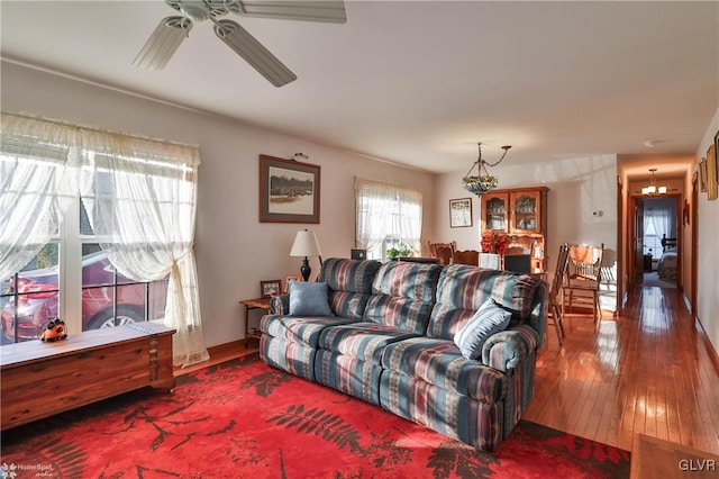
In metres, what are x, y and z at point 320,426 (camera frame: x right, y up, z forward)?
(-0.25, -1.19, 2.42)

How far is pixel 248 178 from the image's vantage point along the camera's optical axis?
417 centimetres

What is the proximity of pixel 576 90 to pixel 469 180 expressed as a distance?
2.04m

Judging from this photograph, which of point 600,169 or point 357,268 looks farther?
point 600,169

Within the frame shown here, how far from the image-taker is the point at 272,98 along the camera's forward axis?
3.32 m

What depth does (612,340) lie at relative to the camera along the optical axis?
4324 mm

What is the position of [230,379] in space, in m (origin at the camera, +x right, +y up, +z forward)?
(-1.08, -1.17, 3.18)

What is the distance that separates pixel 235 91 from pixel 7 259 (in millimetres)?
2009

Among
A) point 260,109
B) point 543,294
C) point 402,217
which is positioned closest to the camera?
point 543,294

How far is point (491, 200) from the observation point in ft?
21.9

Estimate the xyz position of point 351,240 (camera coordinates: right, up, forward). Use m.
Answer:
(-0.12, -0.01, 5.58)

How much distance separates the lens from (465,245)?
714cm

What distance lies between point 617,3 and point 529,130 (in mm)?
2445

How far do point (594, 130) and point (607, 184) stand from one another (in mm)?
1806

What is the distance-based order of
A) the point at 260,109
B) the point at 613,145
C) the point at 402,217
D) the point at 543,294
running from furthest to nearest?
1. the point at 402,217
2. the point at 613,145
3. the point at 260,109
4. the point at 543,294

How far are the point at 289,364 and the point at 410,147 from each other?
3.30 meters

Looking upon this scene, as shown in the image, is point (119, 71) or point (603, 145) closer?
point (119, 71)

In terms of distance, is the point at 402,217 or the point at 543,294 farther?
the point at 402,217

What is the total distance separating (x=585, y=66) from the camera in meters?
2.63

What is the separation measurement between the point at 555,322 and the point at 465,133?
2.33 m

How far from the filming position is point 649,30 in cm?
216

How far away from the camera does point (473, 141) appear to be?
477cm

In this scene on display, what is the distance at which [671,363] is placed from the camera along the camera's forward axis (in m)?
3.52
